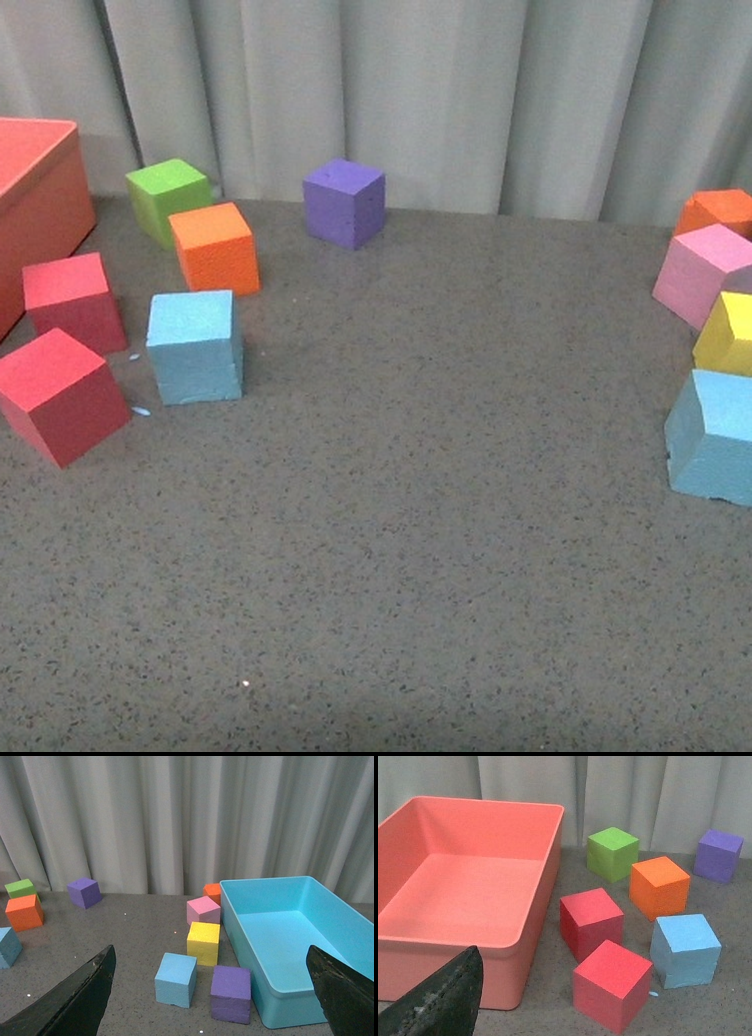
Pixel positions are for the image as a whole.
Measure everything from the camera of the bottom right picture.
Q: Please estimate how far the blue block at [687, 950] lies ahead of the gripper tips along its pointing axis. Give it in inches.
A: Around 10.3 inches to go.
Q: With respect to the gripper, is the blue block at [687, 950] located on the left or on the right?
A: Right, judging by the image.
